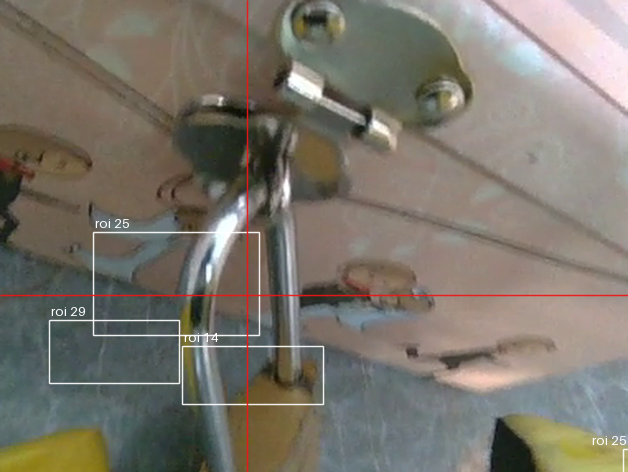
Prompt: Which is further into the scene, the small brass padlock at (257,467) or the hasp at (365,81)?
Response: the small brass padlock

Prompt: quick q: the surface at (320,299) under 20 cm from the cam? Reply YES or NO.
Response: YES

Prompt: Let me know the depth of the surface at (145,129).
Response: 7.5 cm

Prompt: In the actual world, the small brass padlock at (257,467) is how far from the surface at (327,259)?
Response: 3.3 cm

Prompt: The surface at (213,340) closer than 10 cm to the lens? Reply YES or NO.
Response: YES

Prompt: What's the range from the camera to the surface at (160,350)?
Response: 12.1 cm

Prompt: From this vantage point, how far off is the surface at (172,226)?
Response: 9.7 cm

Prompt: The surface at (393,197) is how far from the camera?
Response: 8.6 cm

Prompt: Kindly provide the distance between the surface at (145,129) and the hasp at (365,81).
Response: 2.7 cm

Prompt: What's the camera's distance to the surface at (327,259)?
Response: 10.5 cm

